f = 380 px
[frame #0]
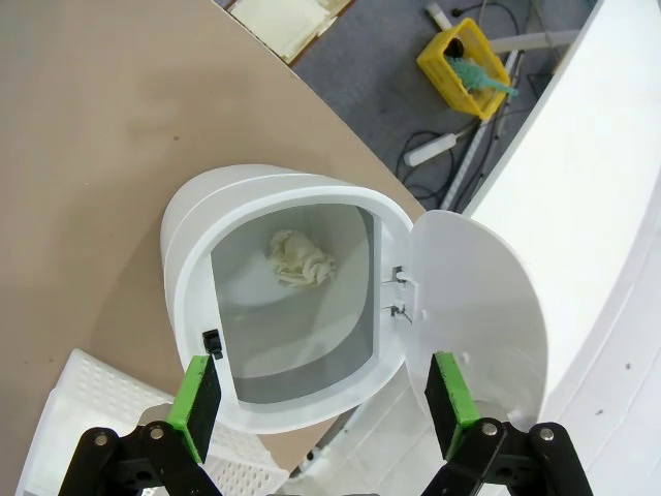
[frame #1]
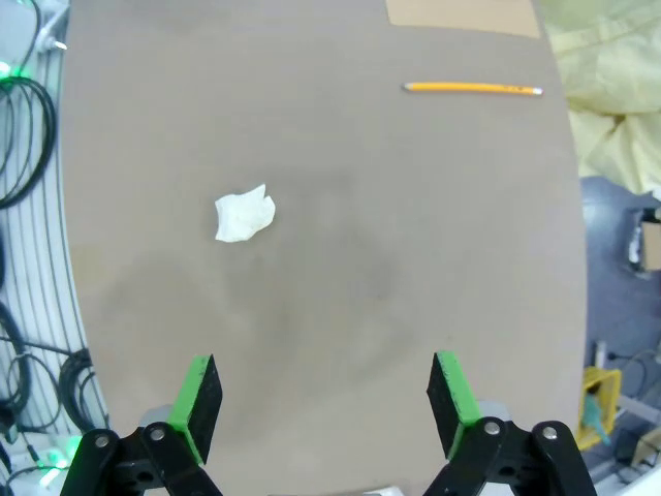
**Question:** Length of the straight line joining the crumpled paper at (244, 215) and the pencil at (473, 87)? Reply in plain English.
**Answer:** It comes to 275 millimeters.

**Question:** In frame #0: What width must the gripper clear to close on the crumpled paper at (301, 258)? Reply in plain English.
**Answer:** Somewhere near 52 millimeters.

